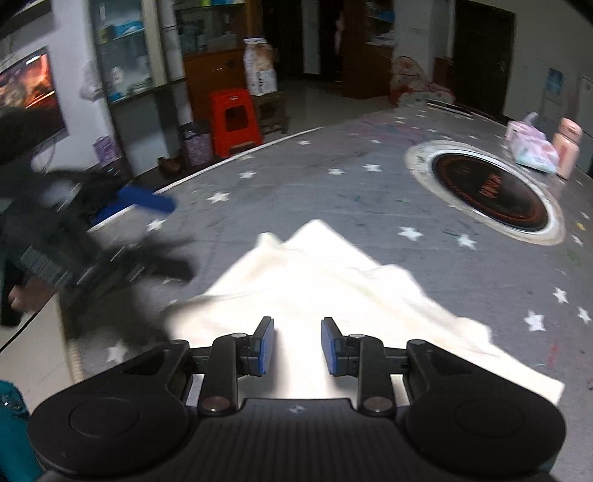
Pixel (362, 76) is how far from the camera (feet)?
The camera is 10.2 feet from pixel (362, 76).

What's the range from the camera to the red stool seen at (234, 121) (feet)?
I'd estimate 6.0 feet.

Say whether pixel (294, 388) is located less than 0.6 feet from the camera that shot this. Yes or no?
yes

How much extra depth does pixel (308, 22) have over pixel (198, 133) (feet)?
by 5.7 feet

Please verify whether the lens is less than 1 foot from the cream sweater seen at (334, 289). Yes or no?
yes

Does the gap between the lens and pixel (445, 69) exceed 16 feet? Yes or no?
no

